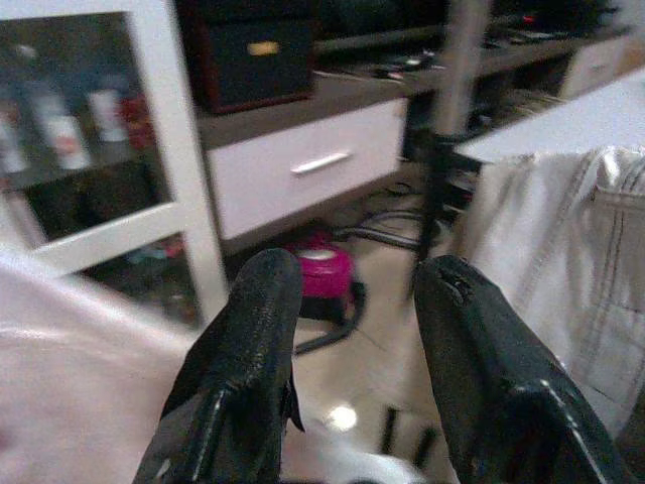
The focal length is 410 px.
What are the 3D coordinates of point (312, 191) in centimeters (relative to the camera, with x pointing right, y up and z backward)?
(-3.2, 12.1, -95.7)

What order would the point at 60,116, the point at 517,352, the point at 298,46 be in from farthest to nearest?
the point at 298,46, the point at 60,116, the point at 517,352

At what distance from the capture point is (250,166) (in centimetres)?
82.4

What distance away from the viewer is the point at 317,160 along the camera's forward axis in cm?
92.2

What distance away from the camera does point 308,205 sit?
969mm

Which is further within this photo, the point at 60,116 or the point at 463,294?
the point at 60,116

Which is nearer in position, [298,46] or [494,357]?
[494,357]

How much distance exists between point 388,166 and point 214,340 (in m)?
1.077

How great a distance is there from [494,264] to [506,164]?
82 millimetres

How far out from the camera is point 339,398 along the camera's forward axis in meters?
0.968

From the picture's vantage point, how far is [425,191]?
41.7cm

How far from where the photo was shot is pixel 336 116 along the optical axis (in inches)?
35.44

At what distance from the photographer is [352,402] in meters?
0.961

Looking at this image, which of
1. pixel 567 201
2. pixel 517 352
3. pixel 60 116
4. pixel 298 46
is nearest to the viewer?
pixel 517 352

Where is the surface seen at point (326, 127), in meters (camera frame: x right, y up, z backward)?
(-0.001, 0.251, -0.894)

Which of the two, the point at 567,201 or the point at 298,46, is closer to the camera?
the point at 567,201

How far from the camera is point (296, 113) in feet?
2.760

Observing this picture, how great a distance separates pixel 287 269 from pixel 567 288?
0.274m

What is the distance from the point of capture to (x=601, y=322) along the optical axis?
278 mm

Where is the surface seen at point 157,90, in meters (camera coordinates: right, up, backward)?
(-0.266, 0.241, -0.646)

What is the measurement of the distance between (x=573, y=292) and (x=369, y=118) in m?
0.752

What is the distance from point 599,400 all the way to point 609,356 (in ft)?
0.109

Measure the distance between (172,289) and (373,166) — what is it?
0.567m
